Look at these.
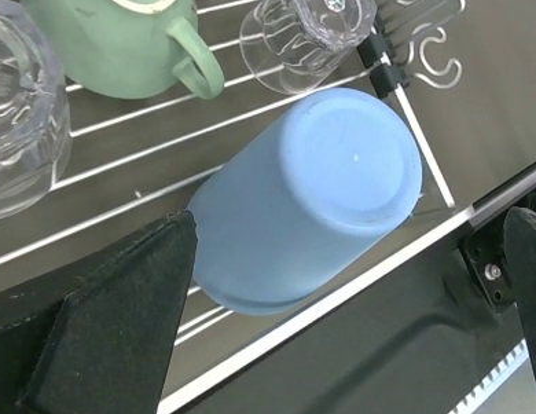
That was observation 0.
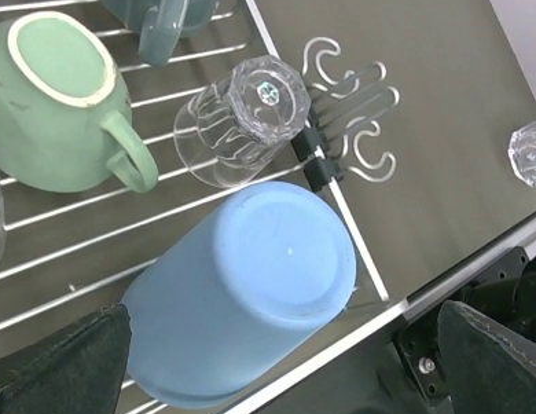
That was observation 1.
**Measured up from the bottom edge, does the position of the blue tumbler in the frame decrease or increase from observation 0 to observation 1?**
Decrease.

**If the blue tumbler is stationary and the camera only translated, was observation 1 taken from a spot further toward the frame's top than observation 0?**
Yes.

